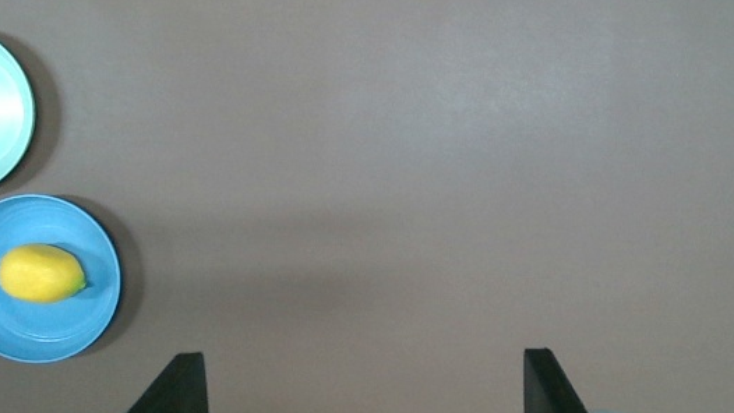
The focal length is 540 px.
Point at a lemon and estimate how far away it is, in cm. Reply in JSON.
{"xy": [38, 274], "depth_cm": 59.9}
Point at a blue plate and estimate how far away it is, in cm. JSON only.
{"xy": [25, 332], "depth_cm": 64.4}
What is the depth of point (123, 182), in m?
0.646
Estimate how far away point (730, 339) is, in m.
0.644
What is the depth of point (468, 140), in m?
0.639
